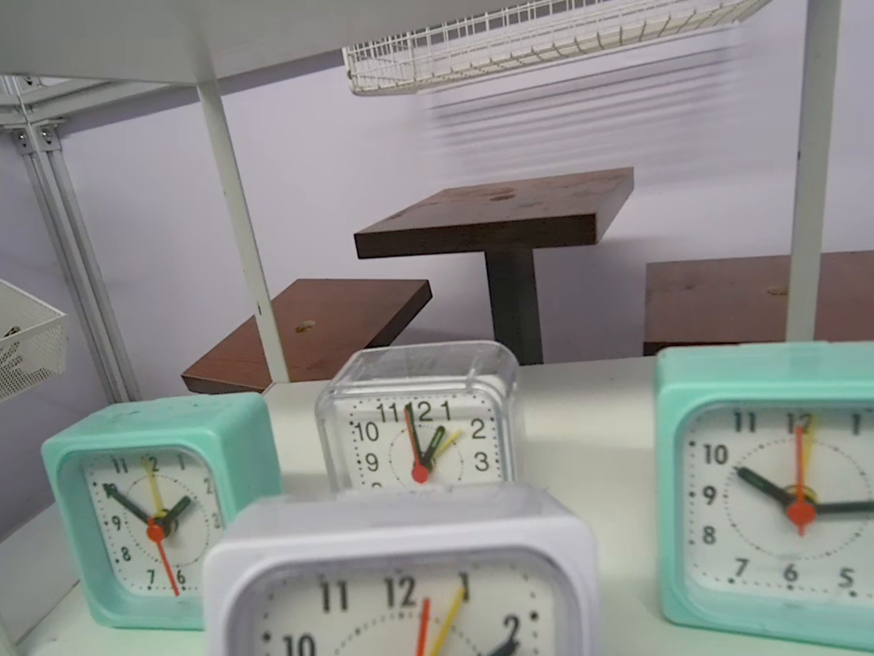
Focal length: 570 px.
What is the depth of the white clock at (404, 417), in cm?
17.7
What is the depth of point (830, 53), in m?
0.23
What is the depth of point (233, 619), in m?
0.08
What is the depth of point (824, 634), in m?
0.13
